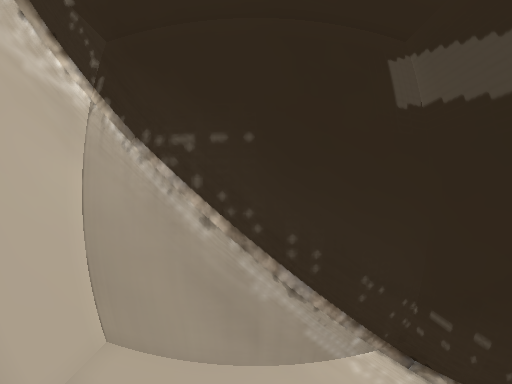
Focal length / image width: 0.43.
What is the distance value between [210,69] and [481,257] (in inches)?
8.82

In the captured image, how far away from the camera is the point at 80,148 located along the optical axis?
91 millimetres

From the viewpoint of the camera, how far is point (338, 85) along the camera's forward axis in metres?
0.085

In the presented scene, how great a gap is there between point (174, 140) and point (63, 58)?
1.997 meters

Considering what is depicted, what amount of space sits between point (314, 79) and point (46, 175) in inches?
4.29

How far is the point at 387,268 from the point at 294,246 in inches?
12.55

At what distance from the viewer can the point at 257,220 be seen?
0.596 meters

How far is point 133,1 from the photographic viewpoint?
0.116 m

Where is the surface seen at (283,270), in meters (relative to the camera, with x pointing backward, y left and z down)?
(-1.756, -0.229, 0.653)

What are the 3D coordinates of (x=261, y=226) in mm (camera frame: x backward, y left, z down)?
(-639, -16, 100)

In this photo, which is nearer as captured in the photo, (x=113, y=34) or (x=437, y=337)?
(x=113, y=34)

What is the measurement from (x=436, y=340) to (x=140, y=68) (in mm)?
725

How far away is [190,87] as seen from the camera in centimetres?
19.5

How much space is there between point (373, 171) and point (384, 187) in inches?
0.52

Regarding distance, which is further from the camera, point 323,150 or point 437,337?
point 437,337

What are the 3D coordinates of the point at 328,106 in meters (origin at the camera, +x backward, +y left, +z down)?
(-0.101, -0.036, -0.043)

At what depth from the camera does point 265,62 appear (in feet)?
0.341

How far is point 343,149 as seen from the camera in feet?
0.391

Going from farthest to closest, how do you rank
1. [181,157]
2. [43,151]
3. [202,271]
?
[181,157] → [202,271] → [43,151]

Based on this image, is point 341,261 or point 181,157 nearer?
point 341,261

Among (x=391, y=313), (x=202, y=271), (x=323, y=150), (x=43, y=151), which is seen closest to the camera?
(x=43, y=151)

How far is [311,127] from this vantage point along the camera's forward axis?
12.5 centimetres

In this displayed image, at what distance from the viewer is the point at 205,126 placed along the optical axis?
262 mm
